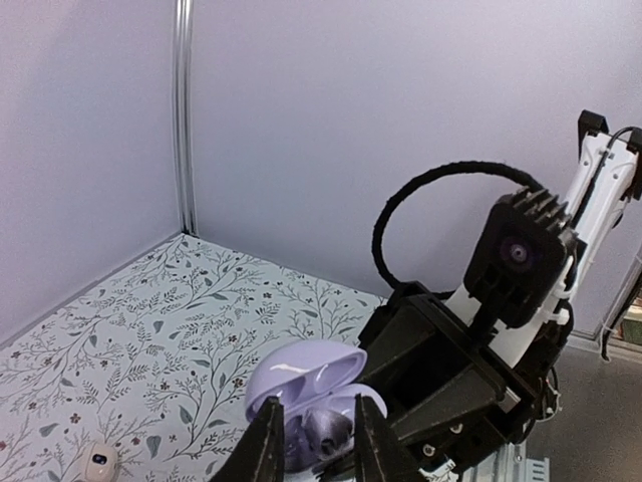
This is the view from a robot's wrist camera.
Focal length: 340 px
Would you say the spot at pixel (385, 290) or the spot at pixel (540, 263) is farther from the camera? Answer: the spot at pixel (385, 290)
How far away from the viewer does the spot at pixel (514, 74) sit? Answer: roughly 45.0 cm
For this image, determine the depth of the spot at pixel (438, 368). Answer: roughly 14.9 cm
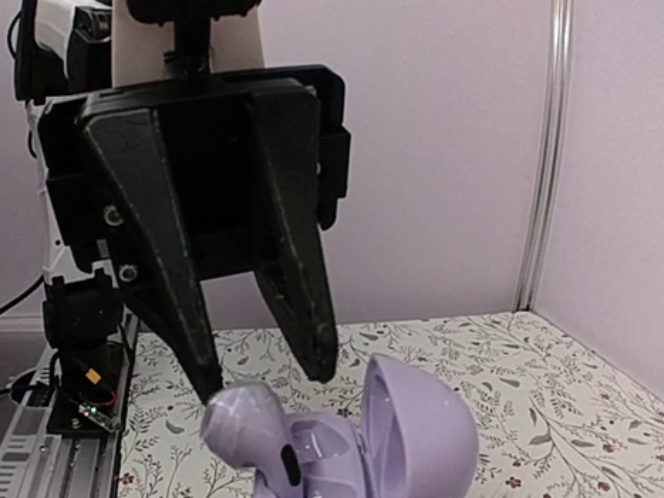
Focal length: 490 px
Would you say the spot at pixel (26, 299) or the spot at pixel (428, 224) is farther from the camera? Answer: the spot at pixel (428, 224)
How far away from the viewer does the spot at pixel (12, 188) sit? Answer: roughly 61.0 cm
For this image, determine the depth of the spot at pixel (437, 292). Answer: roughly 88.0 cm
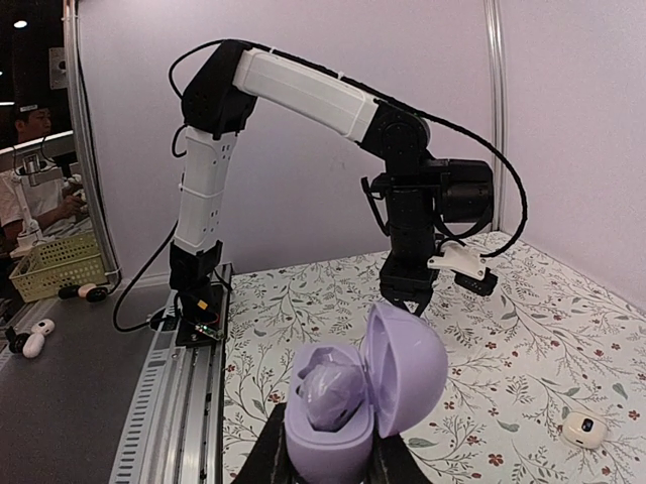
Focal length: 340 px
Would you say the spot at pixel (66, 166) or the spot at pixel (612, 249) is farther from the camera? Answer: the spot at pixel (66, 166)
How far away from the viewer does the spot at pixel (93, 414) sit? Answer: roughly 35.4 cm
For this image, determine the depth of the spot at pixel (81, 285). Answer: roughly 70.2 cm
